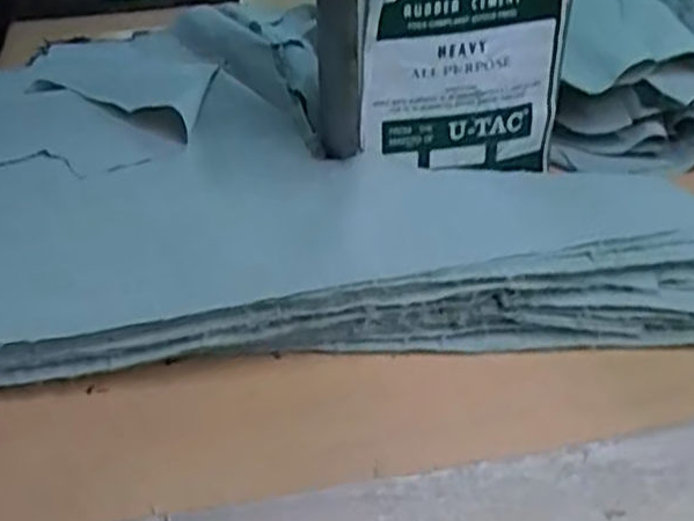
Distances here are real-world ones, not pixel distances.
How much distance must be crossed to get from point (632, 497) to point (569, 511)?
31 mm

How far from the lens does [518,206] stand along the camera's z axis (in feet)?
1.76

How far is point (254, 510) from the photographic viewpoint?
1.227 feet

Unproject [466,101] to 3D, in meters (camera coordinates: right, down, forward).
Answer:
(0.078, -0.105, 0.526)

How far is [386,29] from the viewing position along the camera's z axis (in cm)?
49.1

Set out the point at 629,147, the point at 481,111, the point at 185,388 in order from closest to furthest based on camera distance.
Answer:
1. the point at 185,388
2. the point at 481,111
3. the point at 629,147

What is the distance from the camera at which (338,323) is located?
1.501 feet

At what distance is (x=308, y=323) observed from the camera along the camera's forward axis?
1.489 feet

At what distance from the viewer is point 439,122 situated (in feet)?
1.74

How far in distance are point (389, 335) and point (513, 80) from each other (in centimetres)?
19.1

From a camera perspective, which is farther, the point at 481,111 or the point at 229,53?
the point at 229,53

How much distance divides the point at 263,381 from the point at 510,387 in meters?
0.14

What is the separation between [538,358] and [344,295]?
4.63 inches

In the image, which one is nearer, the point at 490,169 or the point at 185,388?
the point at 185,388

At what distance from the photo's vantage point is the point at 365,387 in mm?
451

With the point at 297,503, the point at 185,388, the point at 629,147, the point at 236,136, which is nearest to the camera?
the point at 297,503

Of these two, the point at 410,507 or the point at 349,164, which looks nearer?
the point at 410,507

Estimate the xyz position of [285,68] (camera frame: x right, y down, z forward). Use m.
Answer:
(-0.053, -0.166, 0.680)

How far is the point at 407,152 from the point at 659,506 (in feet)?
0.87

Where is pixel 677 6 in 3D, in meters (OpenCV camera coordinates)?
(0.286, -0.221, 0.707)

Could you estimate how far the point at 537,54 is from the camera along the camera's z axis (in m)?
0.52

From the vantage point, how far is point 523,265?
18.35 inches

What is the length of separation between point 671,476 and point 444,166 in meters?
0.24
